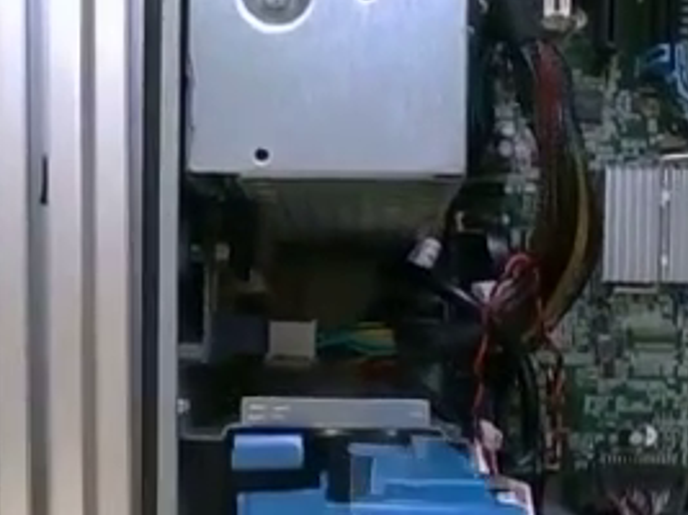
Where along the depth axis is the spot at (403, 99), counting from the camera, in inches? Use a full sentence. The distance between the lens and the spot at (403, 99) is 9.2 in.
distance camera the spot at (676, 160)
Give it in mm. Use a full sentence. The spot at (676, 160) has a depth from the camera of 375 mm.
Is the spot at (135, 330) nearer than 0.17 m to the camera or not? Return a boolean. false
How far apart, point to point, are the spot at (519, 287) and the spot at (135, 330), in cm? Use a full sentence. Measured in 3D, the distance from the spot at (519, 287) to the spot at (135, 330) is 16.2 cm.
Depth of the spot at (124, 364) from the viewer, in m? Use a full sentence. The depth of the spot at (124, 364) is 0.398 m.
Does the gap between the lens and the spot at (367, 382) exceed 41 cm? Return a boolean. false
